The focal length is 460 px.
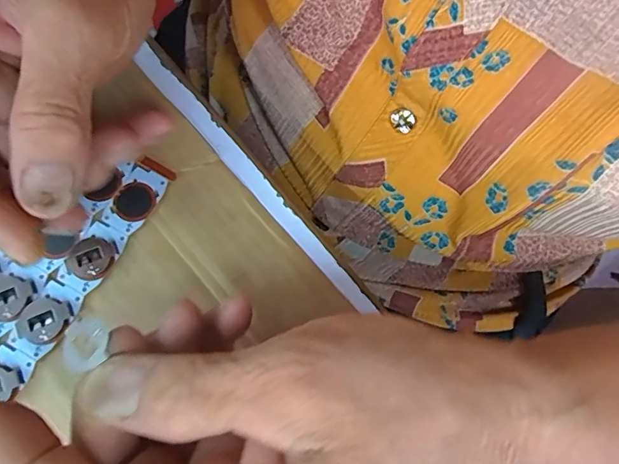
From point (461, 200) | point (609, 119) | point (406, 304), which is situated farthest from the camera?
point (406, 304)

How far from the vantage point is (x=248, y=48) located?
261 millimetres

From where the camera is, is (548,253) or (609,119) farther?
(548,253)

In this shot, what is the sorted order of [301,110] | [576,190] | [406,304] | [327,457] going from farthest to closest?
[406,304], [301,110], [576,190], [327,457]

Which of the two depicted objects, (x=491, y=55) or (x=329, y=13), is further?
(x=329, y=13)

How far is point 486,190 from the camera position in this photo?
21.6 cm

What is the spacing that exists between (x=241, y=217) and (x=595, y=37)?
0.500 ft

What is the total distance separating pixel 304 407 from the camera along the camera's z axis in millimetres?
110

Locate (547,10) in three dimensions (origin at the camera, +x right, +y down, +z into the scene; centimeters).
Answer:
(8.6, -8.0, 16.4)

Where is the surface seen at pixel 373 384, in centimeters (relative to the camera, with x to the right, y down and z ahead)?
(1.6, 3.8, 11.3)

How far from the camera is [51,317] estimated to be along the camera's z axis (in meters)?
0.181

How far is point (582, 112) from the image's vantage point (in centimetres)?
17.2

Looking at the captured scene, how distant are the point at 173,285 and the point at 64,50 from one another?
0.320 feet

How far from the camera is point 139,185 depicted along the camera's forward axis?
203 millimetres

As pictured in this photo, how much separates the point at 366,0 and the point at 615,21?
0.099 meters

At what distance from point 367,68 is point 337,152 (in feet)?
0.149

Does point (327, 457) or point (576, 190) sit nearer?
point (327, 457)

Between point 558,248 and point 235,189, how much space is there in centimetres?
17.2

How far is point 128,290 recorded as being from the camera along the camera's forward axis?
193 mm

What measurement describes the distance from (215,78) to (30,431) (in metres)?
0.274

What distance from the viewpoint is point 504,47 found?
7.13 inches

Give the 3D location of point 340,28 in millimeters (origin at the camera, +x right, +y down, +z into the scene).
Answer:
(14, -96, 214)

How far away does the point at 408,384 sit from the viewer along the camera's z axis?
0.115 metres
